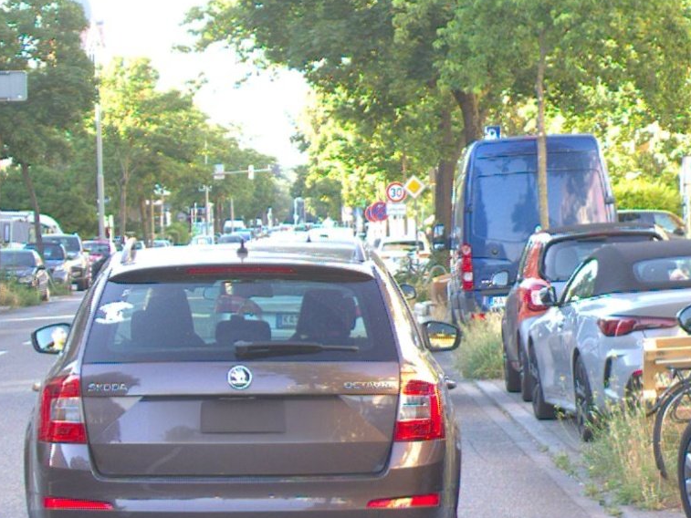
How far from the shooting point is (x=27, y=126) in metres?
79.0

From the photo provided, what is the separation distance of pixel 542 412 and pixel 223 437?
1516cm

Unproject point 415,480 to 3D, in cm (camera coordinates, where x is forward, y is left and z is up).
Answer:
(1147, -26, -81)

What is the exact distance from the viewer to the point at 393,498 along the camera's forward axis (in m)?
11.4

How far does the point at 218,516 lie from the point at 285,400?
487 mm

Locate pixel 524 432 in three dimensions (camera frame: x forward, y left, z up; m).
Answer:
(24.16, -1.38, -1.33)

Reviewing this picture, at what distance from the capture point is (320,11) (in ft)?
174

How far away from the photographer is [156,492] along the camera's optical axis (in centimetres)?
1141

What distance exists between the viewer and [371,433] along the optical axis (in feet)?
37.8

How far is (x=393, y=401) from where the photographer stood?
37.6ft

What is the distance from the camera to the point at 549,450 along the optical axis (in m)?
22.1

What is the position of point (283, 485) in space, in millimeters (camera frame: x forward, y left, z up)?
(11396, 225, -823)

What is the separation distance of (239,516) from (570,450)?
10.8m

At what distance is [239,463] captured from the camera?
11.4 metres

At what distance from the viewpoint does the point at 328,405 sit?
11.4m
